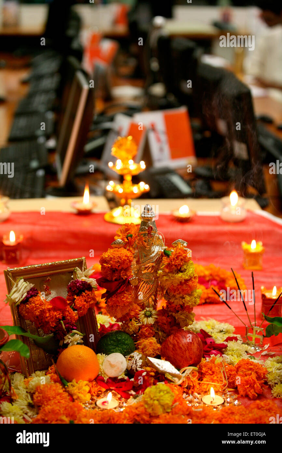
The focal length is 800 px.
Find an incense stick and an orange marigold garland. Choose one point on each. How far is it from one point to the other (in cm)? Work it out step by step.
Incense stick: at (242, 298), depth ≈ 164.3 cm
Orange marigold garland: at (215, 282), depth ≈ 170.1 cm
Difference across the image ≈ 5.7 cm
Depth difference = 170.1 − 164.3 = 5.8 cm
Distance = √(difference across the image² + depth difference²) = √(5.7² + 5.8²) = 8.1 cm
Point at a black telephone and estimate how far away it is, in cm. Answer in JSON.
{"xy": [165, 183], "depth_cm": 221.9}
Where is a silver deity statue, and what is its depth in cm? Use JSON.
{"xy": [147, 260], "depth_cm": 141.2}
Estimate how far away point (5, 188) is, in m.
2.254
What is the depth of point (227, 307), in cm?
163.0
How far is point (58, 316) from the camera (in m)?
1.363
